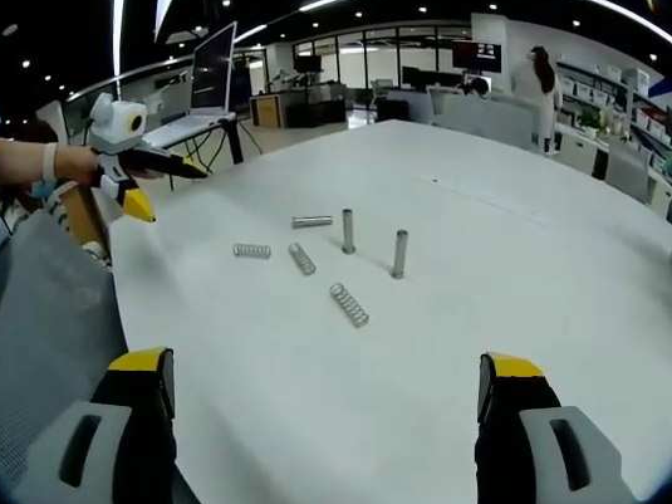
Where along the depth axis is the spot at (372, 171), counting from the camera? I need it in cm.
around 56.9 centimeters

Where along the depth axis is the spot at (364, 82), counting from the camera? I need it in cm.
around 514.2 centimeters

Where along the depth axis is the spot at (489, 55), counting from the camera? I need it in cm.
around 207.9 centimeters

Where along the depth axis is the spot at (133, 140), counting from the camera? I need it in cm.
around 25.9 centimeters

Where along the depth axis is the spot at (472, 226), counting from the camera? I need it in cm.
around 37.3 centimeters

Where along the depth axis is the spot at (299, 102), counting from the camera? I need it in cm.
around 451.3 centimeters

